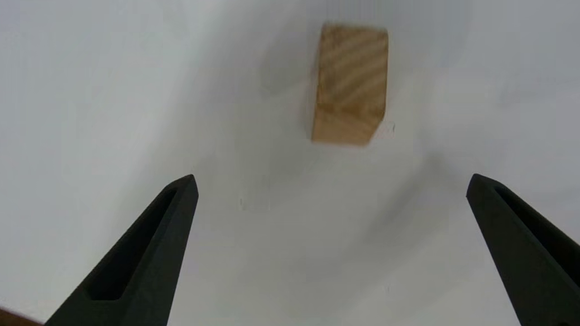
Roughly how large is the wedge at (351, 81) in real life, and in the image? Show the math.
True size ≈ 4.7 cm
Edge pixels: (346, 144), (356, 25)
Apparent size = √((356 - 346)² + (144 - 25)²) = 119 px
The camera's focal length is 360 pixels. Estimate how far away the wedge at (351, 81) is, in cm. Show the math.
Depth = focal length × true size / apparent size = 360 × 4.7 / 119 = 14.2 cm
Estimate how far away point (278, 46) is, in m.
0.14
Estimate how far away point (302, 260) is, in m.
0.20
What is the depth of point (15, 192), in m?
0.18
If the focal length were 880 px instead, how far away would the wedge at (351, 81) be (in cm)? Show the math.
Depth = focal length × true size / apparent size = 880 × 4.7 / 119 = 34.8 cm
